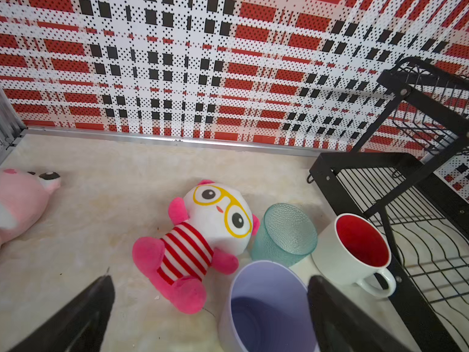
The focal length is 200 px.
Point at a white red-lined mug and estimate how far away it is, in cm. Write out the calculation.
Position in the image: (340, 254)
Edge pixels: (349, 284), (369, 222)
Size in pixels = √((369 − 349)² + (284 − 222)²) = 65 px
True size ≈ 9.9 cm
Distance from the camera = focal length × true size / size in pixels = 200 × 9.9 / 65 = 30.5 cm
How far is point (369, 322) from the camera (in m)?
0.07
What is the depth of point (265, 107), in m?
0.54
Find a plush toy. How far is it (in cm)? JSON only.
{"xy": [212, 217], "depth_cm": 30.0}
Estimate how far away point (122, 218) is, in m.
0.36
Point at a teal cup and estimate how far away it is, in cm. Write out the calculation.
Position in the image: (285, 240)
Edge pixels: (259, 228), (316, 245)
Size in pixels = √((316 − 259)² + (245 − 228)²) = 59 px
True size ≈ 7.8 cm
Distance from the camera = focal length × true size / size in pixels = 200 × 7.8 / 59 = 26.4 cm
